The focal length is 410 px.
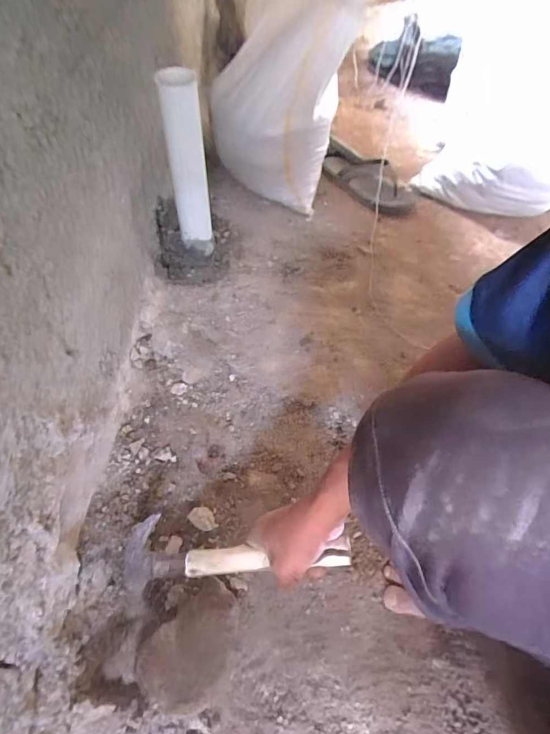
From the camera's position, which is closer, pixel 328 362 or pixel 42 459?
pixel 42 459

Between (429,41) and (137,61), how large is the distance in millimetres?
828

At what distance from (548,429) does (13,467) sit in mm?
414

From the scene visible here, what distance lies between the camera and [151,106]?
2.223 ft

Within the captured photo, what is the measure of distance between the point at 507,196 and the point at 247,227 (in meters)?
0.56

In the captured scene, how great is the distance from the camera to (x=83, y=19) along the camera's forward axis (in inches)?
17.50

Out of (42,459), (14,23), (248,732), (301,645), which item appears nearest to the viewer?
(14,23)

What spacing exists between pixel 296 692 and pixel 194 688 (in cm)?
14.1

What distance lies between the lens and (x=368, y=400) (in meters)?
0.70

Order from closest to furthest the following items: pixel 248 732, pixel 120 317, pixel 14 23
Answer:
pixel 14 23 → pixel 248 732 → pixel 120 317

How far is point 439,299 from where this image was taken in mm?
812

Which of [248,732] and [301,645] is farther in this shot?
[301,645]

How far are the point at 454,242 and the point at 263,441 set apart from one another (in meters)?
0.64

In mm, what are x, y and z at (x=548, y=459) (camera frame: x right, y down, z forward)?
(129, 44, 196)

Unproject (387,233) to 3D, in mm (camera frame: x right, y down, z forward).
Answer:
(250, -296, 924)

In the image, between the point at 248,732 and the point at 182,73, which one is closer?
the point at 248,732

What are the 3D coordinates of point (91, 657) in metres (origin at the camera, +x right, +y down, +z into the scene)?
(-0.210, 0.333, 0.470)

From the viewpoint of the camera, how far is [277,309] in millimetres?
792

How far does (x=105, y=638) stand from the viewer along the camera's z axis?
49.1 centimetres

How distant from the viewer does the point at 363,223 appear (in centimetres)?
93.8

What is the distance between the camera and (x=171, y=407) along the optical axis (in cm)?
65.8

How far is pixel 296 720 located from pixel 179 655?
0.17 m

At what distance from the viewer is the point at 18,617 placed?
392 mm
